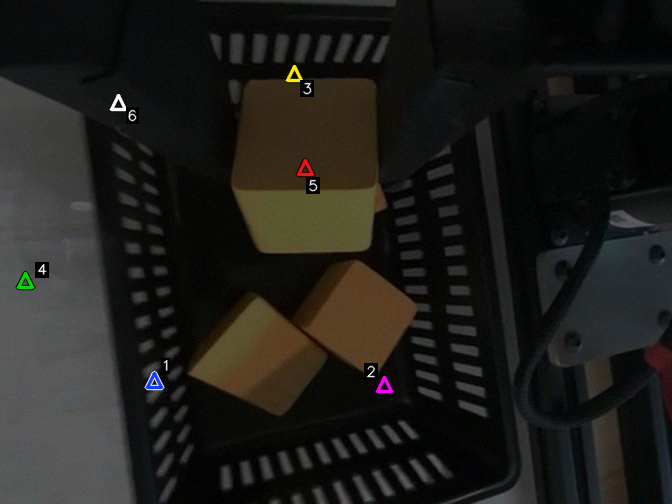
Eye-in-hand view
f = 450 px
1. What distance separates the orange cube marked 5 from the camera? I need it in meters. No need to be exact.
0.09 m
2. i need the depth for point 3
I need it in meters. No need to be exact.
0.16 m
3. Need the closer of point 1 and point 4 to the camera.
point 1
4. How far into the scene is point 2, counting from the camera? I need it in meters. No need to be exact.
0.19 m
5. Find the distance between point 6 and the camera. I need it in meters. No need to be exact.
0.07 m
